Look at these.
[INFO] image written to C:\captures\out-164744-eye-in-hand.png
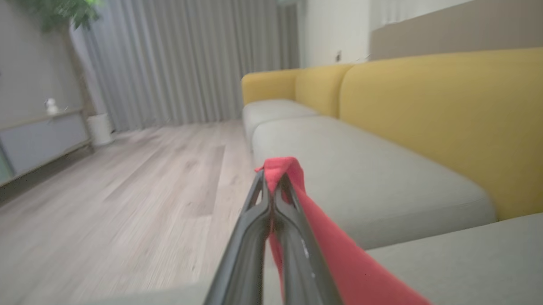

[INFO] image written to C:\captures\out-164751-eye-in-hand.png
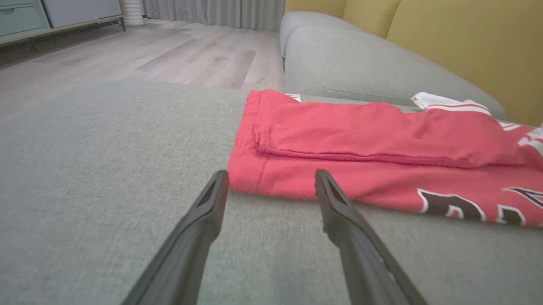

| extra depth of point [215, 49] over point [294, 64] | 4 ft. |
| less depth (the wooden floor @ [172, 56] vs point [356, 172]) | Point [356, 172]. |
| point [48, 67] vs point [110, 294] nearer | Point [110, 294]. |
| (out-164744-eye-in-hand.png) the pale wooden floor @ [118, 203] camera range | 4 ft. |
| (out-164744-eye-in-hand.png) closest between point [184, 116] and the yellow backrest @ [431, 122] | The yellow backrest @ [431, 122]. |
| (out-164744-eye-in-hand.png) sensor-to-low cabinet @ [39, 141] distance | 5 ft. |
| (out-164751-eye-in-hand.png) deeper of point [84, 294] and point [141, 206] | Point [141, 206]. |
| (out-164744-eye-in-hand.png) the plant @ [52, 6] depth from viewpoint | 7 ft. |
